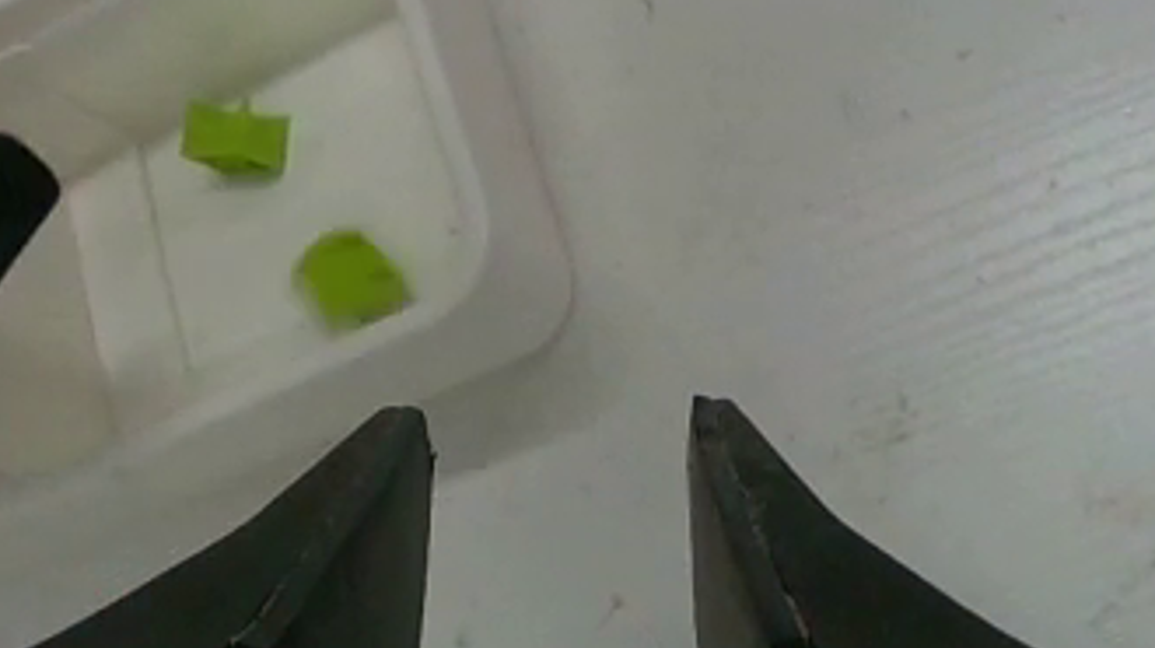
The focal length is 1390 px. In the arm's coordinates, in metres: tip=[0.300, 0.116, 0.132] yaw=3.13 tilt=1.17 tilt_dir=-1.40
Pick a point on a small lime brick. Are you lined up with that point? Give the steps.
Small lime brick: at (229, 138)
Where the gripper would land, going straight down: (824, 506)
Gap right in the picture ~ -0.119 m
Gap up in the picture ~ 0.081 m
Picture right, in the arm's axes = (cos(yaw), sin(yaw)) = (cos(3.13), sin(3.13)) = (-1.000, 0.012)
Picture up, in the arm's axes = (-sin(yaw), cos(yaw)) = (-0.012, -1.000)
Move = gap right * picture right + gap up * picture up = -0.119 * (-1.000, 0.012) + 0.081 * (-0.012, -1.000) = (0.118, -0.082) m
New position = tip + move = (0.300, 0.116) + (0.118, -0.082) = (0.418, 0.034) m
Length of the move = sqrt(0.118**2 + (-0.082)**2) = 0.144 m
Lined up (within 0.02 m)? 0.144 >= 0.02, so no
